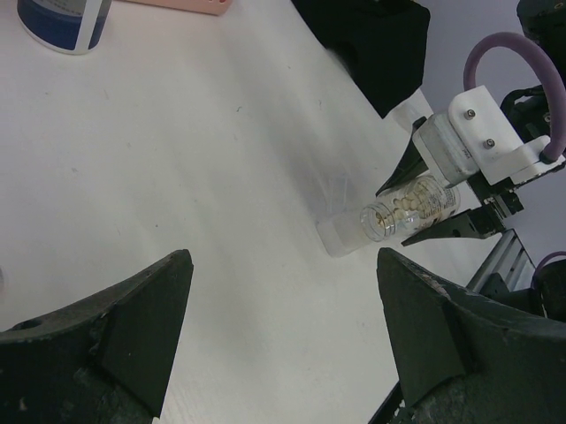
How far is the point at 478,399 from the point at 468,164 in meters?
0.146

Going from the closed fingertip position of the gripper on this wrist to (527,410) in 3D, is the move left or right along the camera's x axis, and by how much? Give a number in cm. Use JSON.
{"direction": "right", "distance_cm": 4.5}

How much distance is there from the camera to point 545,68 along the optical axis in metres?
0.157

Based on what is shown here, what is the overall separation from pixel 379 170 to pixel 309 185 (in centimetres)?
14.7

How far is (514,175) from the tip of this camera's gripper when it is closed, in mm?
124

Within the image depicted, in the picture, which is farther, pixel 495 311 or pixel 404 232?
pixel 404 232

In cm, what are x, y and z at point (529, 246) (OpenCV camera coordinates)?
(49.9, 7.2, 70.6)

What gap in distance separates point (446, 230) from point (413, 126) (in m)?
0.092

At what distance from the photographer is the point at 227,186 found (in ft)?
0.956

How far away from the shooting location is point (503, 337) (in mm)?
62

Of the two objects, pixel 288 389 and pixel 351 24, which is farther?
pixel 351 24

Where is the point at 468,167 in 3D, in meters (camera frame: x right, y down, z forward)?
(0.098, -0.024, 0.187)

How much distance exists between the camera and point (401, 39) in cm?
52.1

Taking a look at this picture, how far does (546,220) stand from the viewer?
0.675 metres

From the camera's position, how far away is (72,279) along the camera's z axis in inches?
7.68

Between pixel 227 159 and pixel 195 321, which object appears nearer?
pixel 195 321

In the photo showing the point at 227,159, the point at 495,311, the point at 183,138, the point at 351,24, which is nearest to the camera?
the point at 495,311

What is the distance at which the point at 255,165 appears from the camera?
32.2 cm

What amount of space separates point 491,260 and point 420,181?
35.8 cm

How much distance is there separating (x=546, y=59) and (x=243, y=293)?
228mm

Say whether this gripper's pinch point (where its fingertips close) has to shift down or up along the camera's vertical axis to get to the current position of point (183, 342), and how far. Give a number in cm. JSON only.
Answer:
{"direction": "down", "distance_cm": 6.5}

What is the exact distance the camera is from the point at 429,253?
460 millimetres

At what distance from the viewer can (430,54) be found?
730mm

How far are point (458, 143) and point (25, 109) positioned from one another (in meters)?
0.263

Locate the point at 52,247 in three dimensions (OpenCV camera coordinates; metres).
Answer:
(-0.135, 0.021, 0.195)

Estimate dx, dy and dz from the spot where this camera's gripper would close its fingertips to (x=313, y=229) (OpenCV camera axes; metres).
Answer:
(0.027, -0.002, 0.188)

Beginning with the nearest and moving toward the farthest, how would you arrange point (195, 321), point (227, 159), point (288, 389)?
point (195, 321) → point (288, 389) → point (227, 159)
